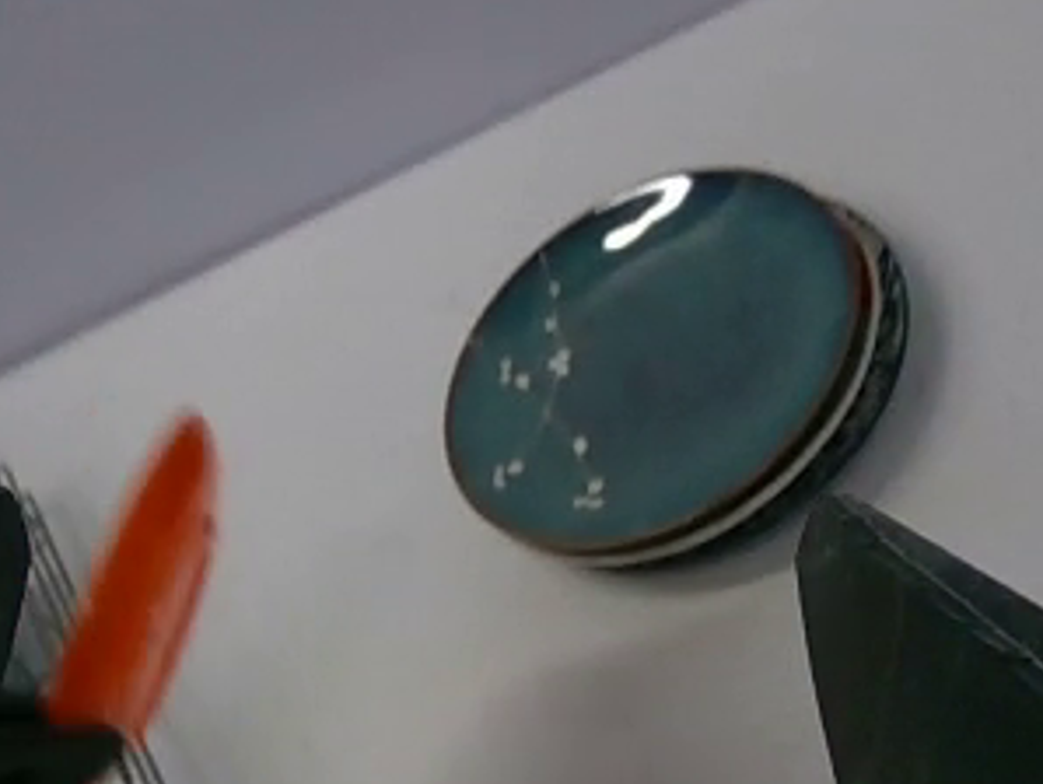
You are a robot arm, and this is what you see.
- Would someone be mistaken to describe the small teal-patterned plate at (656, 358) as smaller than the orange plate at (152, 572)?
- yes
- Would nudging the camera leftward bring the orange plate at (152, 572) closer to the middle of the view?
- yes
